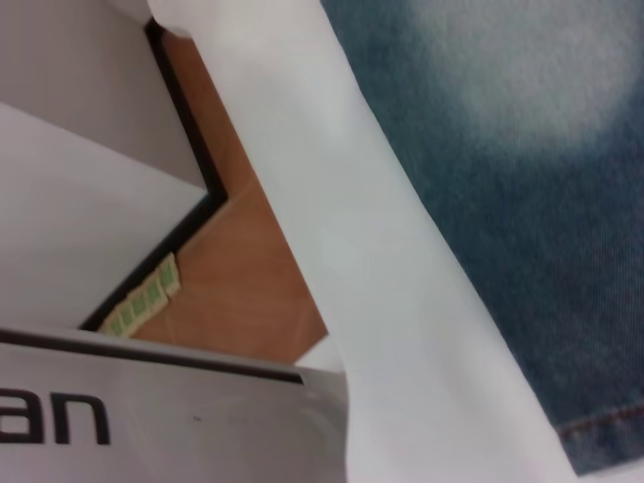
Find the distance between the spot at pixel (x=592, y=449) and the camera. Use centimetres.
21.2 centimetres or so.

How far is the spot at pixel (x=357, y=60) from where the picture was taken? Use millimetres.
Approximately 343 millimetres.

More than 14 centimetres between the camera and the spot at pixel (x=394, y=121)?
Yes

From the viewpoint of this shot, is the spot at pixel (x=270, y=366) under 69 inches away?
Yes

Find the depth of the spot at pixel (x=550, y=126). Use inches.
That's 10.4 inches.

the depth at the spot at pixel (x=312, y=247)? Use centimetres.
Looks like 32.8 centimetres.

